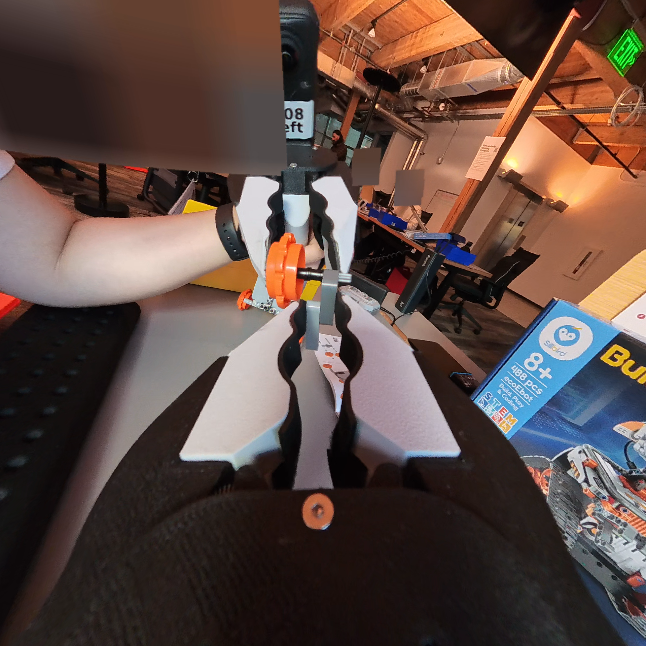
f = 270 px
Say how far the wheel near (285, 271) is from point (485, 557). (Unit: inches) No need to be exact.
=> 5 in.
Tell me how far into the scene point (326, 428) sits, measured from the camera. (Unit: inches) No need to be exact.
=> 13 in.
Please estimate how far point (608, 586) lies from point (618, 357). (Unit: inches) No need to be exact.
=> 8 in.
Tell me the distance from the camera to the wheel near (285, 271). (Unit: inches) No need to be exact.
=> 5 in.
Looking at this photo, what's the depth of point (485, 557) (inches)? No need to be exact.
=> 2 in.
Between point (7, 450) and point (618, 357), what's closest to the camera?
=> Point (7, 450).
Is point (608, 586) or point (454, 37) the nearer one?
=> Point (608, 586).
